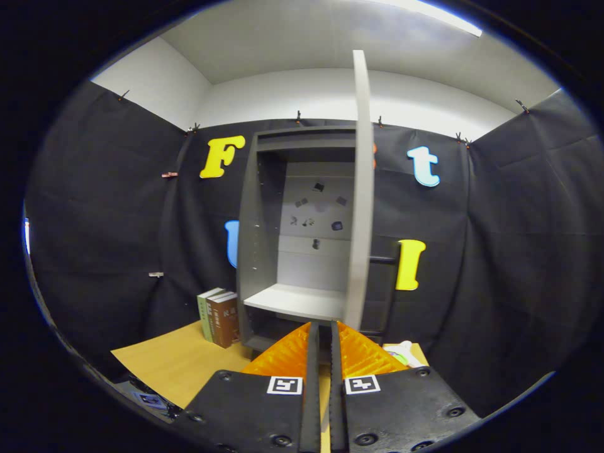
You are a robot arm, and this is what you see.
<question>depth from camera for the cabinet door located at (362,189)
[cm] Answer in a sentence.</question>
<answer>Along the camera's viewing axis, the cabinet door located at (362,189) is 13.8 cm out.</answer>
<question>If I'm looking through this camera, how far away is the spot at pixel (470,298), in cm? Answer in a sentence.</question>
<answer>The spot at pixel (470,298) has a depth from the camera of 26.9 cm.</answer>
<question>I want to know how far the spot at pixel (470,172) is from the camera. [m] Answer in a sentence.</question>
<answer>Seen from the camera, the spot at pixel (470,172) lies at a depth of 0.291 m.</answer>
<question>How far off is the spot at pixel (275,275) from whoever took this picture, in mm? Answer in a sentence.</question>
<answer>The range from the camera to the spot at pixel (275,275) is 273 mm.</answer>
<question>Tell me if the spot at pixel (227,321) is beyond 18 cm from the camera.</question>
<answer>Yes</answer>
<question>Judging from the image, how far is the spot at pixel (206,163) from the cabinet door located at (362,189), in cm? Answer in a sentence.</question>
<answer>From the spot at pixel (206,163) to the cabinet door located at (362,189) it is 42.1 cm.</answer>
